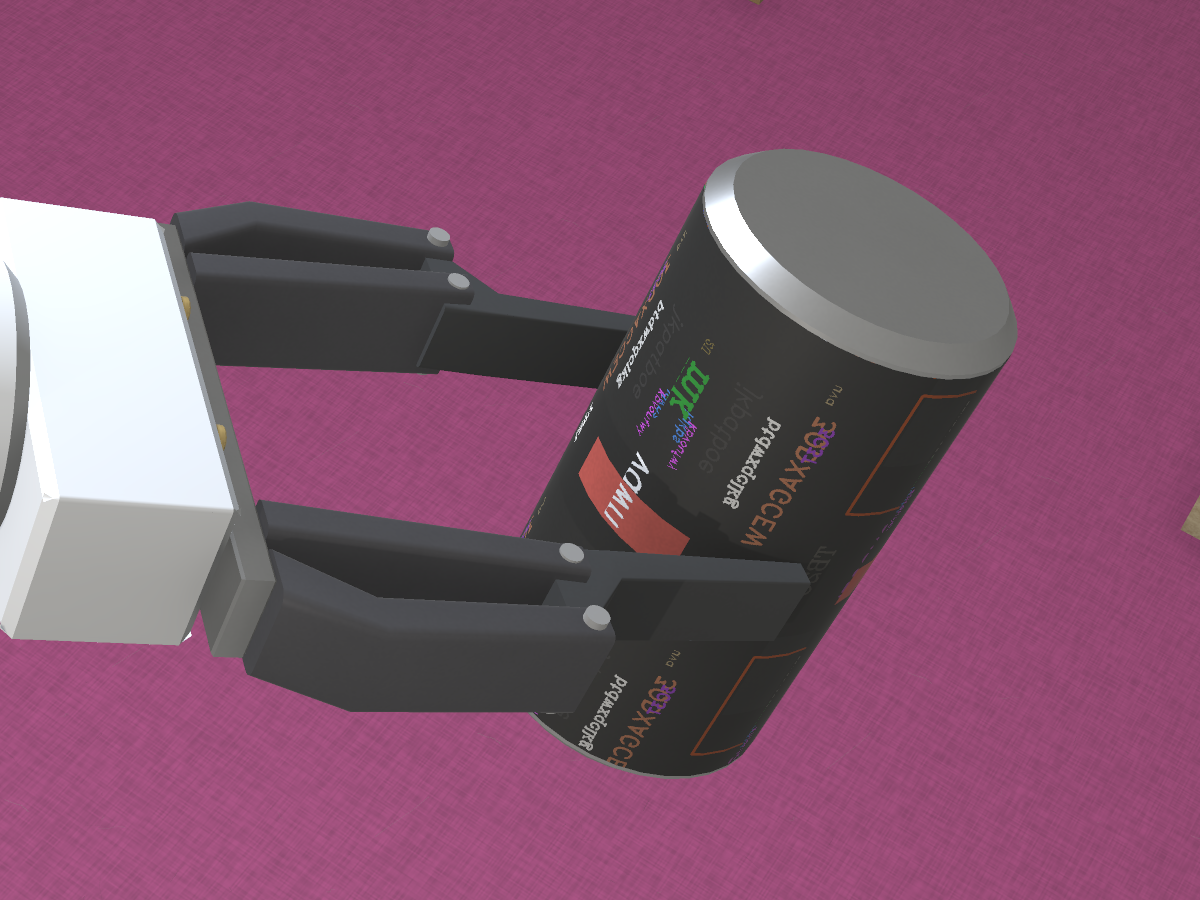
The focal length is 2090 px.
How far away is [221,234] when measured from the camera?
40.1 cm

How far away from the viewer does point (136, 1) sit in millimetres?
2063

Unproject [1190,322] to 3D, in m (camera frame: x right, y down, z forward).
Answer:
(0.549, -0.119, 1.944)

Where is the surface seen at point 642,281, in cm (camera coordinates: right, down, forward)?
(3.9, -15.4, 190.4)

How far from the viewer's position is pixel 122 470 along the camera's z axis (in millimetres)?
331

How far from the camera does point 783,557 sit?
39.8 centimetres

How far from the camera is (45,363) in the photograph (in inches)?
13.49

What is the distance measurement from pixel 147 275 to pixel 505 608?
0.291 feet

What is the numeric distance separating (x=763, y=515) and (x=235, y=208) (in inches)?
4.70

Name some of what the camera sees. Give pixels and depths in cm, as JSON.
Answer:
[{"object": "can", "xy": [769, 429], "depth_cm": 38.1}]

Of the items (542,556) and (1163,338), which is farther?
(1163,338)

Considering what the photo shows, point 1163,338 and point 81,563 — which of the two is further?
point 1163,338

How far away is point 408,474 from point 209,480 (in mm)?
1408

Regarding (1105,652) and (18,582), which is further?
(1105,652)

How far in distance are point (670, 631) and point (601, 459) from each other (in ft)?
0.129

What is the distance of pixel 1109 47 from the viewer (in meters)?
2.175

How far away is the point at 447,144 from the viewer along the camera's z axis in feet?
6.515

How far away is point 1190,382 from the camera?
74.72 inches
